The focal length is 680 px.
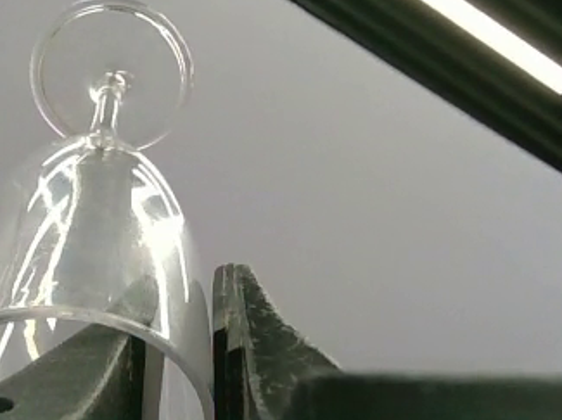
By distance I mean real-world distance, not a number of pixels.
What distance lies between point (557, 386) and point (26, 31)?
0.713m

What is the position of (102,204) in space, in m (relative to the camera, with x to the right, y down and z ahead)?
(-0.038, -0.001, 0.143)

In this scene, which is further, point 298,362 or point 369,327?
point 369,327

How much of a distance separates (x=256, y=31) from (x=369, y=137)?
0.164 meters

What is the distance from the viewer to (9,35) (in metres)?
0.663

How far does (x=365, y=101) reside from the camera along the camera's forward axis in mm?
735

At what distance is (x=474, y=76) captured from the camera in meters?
2.582

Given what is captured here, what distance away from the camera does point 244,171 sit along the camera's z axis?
0.693 m

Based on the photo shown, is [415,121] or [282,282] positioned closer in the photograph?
[282,282]

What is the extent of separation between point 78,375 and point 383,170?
0.661 metres

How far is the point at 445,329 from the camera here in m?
0.712

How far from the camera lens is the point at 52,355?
0.090 meters

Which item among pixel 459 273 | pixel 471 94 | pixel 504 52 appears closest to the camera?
pixel 459 273

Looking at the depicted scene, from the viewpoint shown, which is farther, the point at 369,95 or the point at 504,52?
the point at 504,52

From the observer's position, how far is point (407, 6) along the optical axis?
2442 mm

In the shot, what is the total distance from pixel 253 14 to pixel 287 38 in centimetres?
4.5

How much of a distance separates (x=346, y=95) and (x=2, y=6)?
0.368 metres

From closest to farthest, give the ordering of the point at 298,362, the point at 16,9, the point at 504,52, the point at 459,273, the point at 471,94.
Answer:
the point at 298,362 < the point at 16,9 < the point at 459,273 < the point at 504,52 < the point at 471,94

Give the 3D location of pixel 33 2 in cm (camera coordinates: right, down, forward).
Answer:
(-25.3, -21.3, 67.4)

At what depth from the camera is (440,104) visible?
755mm

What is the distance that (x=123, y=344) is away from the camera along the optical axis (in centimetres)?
9.4

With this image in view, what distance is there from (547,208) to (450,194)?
4.43 inches

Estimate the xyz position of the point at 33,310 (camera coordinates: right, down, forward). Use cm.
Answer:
(-3.9, 1.6, 10.6)
